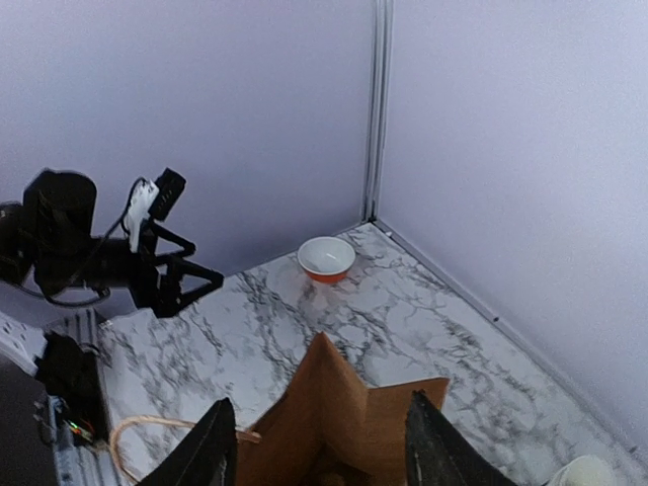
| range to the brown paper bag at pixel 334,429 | 32.5 cm |
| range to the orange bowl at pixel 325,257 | 75.7 cm |
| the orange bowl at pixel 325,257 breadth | 11.5 cm |
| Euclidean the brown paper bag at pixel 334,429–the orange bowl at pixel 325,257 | 46.0 cm |
